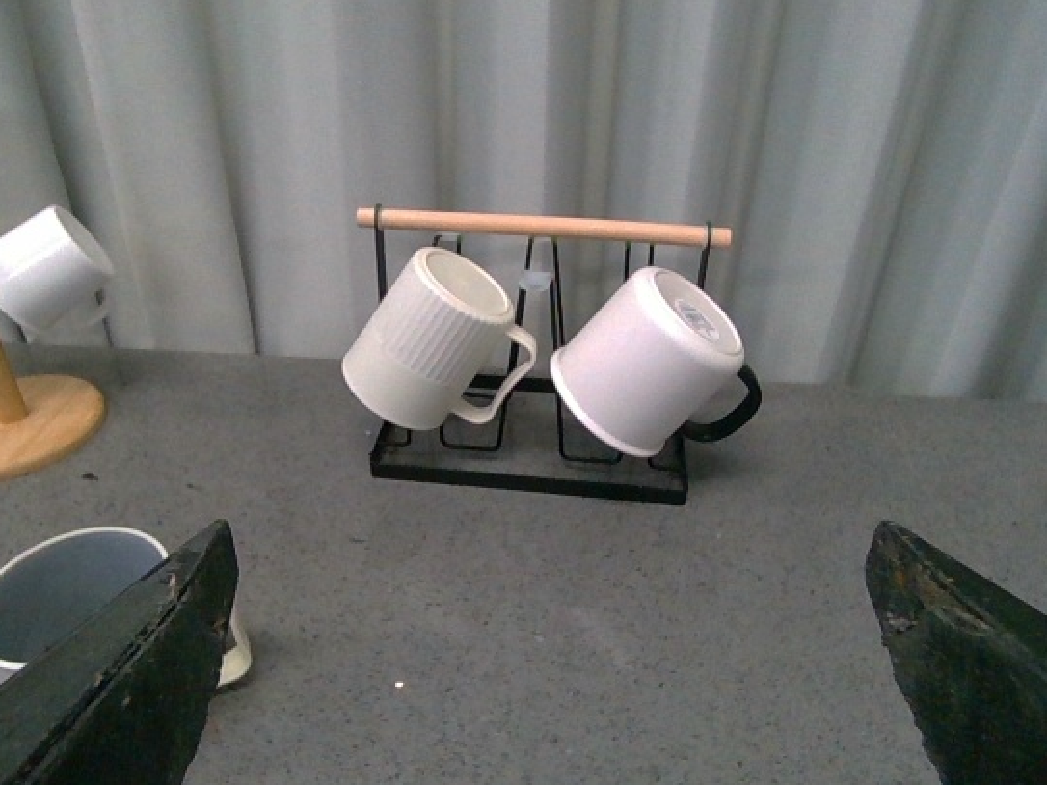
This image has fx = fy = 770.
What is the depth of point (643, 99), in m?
0.598
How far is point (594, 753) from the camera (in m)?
0.374
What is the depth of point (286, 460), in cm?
57.6
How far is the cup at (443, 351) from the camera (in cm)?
50.8
